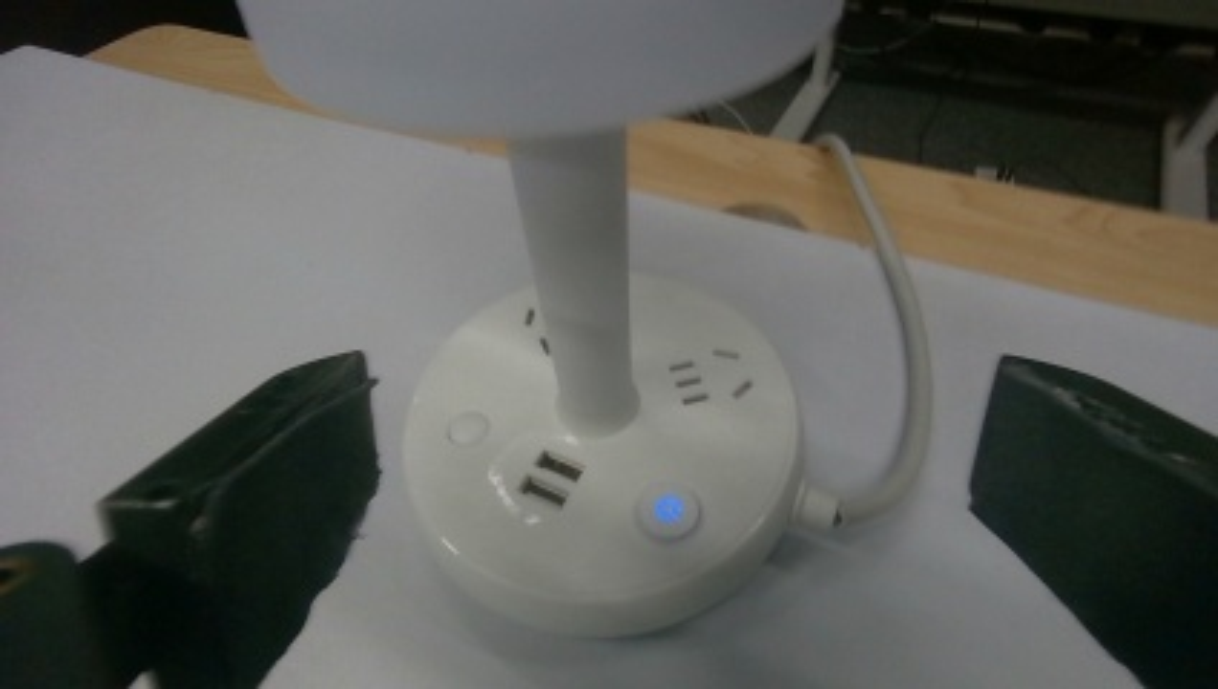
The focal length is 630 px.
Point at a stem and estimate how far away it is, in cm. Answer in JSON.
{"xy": [581, 271], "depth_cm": 13.3}
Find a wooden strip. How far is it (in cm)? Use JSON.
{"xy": [1006, 216], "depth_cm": 30.3}
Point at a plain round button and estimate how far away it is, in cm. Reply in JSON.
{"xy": [469, 429], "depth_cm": 18.1}
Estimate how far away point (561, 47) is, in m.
0.069
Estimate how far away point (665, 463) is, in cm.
16.9
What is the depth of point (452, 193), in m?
0.306
